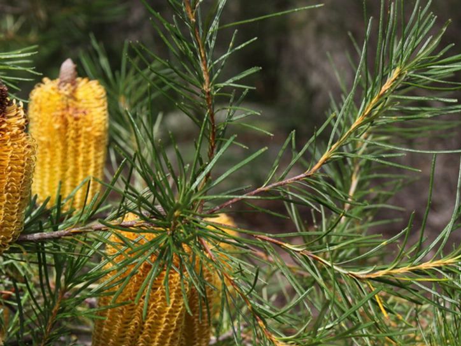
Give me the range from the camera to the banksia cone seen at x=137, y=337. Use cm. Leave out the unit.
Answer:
74.8
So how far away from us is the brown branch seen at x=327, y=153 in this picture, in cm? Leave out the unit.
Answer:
73.9
